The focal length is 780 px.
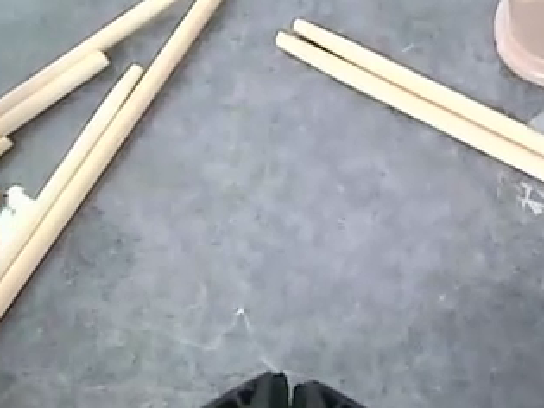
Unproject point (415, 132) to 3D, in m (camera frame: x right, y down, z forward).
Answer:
(0.039, -0.020, 0.214)

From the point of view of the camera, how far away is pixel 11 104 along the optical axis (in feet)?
0.837

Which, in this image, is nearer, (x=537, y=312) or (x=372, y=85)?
(x=537, y=312)

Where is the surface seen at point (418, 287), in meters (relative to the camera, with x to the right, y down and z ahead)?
(0.038, 0.021, 0.199)

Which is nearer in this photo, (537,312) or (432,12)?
(537,312)

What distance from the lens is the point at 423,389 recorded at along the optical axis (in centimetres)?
18.9

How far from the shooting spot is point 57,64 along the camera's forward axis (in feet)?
0.833

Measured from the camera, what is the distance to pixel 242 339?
0.681 feet

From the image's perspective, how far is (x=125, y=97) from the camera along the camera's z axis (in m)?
0.243

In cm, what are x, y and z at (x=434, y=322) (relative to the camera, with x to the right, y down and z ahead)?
(4.1, 3.0, 19.4)

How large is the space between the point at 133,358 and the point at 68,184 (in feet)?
0.188

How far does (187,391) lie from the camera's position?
8.14 inches

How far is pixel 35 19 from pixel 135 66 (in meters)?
0.044

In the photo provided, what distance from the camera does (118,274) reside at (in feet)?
0.739

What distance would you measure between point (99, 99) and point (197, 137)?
3.6 centimetres

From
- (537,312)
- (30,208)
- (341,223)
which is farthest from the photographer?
(30,208)

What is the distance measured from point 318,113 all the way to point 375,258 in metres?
0.047

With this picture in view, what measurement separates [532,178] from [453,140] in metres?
0.024

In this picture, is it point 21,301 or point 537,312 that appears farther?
point 21,301

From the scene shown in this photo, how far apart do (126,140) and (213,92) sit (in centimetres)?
3.0

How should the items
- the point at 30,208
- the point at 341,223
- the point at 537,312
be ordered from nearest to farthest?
1. the point at 537,312
2. the point at 341,223
3. the point at 30,208

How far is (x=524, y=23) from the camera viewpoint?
195mm

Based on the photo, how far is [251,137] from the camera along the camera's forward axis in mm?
229
